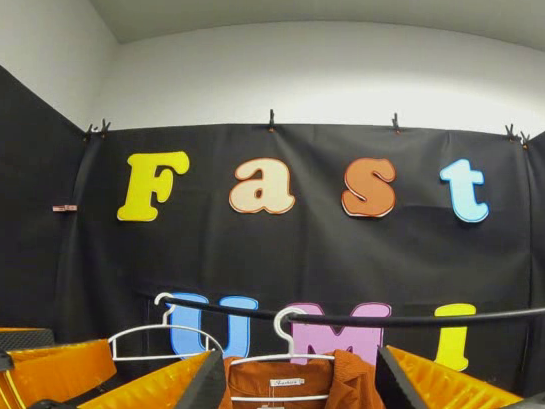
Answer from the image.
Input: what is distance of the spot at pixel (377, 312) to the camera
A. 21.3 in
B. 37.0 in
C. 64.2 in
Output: B.
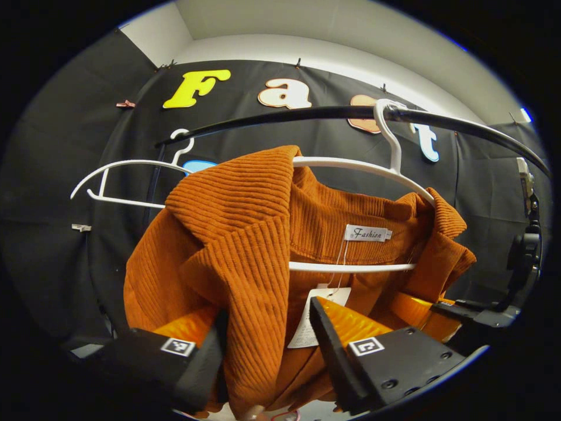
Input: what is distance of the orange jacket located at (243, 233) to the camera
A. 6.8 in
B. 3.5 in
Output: B.
